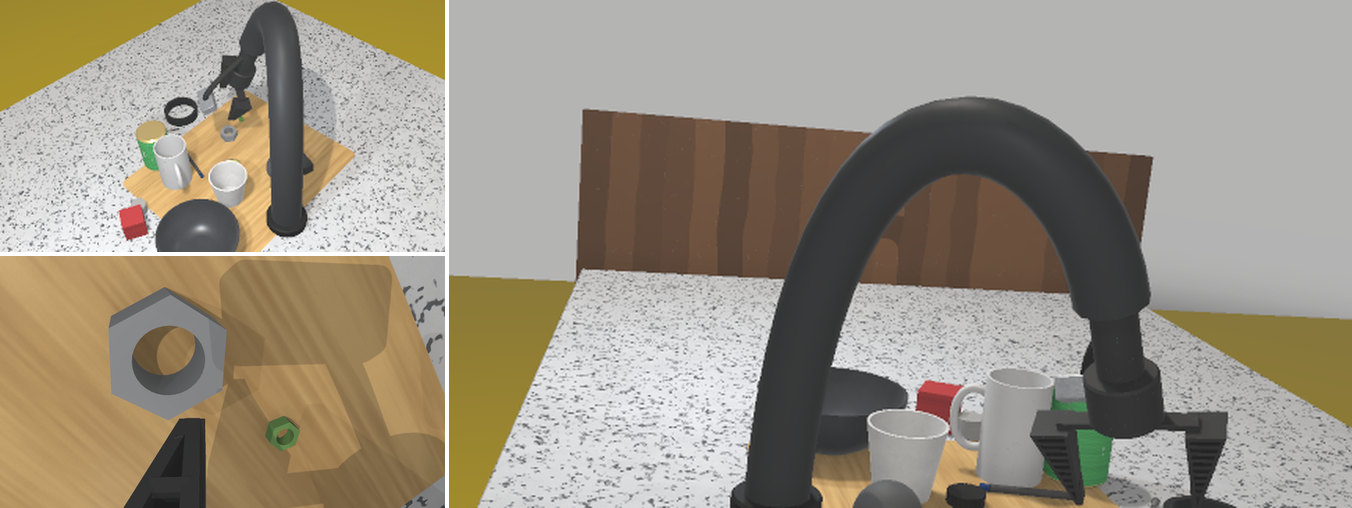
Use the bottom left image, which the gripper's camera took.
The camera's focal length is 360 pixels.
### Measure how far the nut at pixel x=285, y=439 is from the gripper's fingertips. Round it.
About 8 cm

